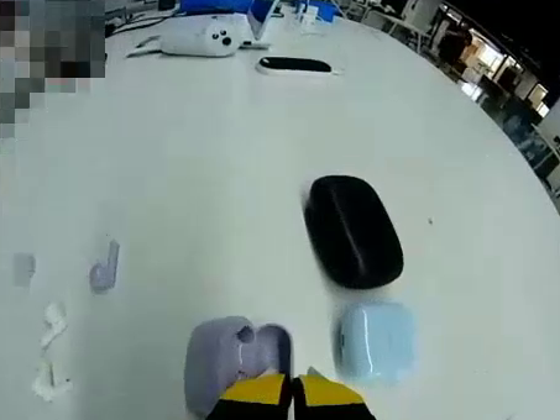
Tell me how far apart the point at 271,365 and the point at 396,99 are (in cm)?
43.8

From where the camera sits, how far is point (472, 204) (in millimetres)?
258

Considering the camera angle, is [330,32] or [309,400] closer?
[309,400]

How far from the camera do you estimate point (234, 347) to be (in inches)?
4.35

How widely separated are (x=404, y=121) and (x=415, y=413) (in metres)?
0.362

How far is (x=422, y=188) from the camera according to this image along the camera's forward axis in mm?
248

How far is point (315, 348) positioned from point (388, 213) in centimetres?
13.4

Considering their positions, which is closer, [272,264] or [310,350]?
[310,350]

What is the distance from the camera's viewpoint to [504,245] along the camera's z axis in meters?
0.231

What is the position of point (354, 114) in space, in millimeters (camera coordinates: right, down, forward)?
(93, -127, 313)

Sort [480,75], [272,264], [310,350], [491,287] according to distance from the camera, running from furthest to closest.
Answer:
1. [480,75]
2. [491,287]
3. [272,264]
4. [310,350]

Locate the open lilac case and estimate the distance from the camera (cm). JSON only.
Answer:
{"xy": [234, 357], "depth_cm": 10.6}

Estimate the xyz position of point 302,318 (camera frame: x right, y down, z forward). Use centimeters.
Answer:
(1.3, 6.5, 14.7)

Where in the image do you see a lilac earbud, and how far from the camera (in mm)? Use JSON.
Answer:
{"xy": [104, 268], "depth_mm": 138}

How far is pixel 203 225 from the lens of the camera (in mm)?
175

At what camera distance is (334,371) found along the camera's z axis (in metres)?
0.129

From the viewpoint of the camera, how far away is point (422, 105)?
1.351 ft

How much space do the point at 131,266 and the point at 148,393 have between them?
81 millimetres

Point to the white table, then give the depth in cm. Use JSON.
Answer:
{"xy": [194, 174], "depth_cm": 20.2}

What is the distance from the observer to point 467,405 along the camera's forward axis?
11.5 cm
